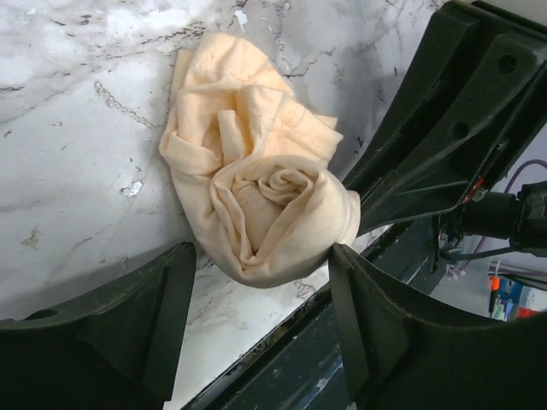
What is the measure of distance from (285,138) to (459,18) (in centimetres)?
10.1

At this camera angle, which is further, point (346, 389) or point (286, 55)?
point (346, 389)

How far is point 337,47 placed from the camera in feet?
0.71

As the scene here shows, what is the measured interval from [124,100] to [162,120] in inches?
0.66

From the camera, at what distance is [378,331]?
0.08 meters

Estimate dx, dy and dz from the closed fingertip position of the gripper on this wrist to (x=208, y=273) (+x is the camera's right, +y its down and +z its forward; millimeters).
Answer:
(-27, 13, 17)

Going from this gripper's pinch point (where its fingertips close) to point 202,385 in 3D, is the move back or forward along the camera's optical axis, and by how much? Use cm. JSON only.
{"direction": "forward", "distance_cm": 2.6}

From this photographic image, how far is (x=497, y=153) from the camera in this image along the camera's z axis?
0.609 feet

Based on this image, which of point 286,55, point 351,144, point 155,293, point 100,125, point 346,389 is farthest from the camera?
point 346,389

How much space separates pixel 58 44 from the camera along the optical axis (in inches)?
4.21

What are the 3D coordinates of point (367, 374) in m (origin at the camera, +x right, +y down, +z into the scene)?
(0.025, 0.045, 0.091)

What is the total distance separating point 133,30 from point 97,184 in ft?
0.19

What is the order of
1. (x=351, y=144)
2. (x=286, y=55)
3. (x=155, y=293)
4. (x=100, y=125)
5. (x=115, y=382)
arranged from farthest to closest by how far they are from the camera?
(x=351, y=144)
(x=286, y=55)
(x=100, y=125)
(x=155, y=293)
(x=115, y=382)

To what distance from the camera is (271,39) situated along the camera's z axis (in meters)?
0.17

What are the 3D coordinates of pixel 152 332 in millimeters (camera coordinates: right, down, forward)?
(-36, 36, 97)

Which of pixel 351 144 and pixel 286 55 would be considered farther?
pixel 351 144

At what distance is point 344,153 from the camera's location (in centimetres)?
24.0

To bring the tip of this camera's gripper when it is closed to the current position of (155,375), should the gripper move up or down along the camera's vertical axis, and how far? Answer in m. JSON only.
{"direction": "down", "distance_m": 0.031}

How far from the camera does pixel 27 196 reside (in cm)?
10.7

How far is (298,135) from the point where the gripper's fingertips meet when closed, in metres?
0.06

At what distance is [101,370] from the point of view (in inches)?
2.70

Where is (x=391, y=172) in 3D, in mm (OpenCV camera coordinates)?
(61, -19, 179)

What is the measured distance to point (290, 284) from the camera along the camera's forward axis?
218mm

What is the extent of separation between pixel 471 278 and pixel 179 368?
614 millimetres

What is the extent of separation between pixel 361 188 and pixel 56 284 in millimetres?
155

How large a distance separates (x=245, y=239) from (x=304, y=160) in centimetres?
4.1

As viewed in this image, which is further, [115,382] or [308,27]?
[308,27]
